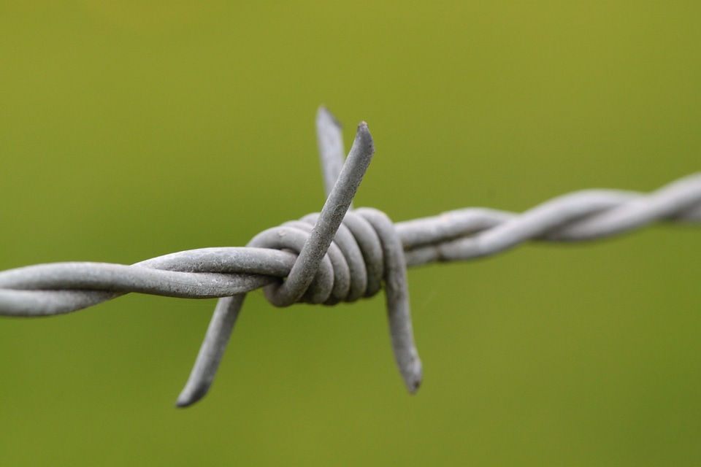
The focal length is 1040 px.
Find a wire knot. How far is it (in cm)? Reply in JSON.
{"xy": [338, 261], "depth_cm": 8.7}
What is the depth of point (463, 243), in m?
0.11
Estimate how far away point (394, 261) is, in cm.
9.2
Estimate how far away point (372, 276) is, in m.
0.09
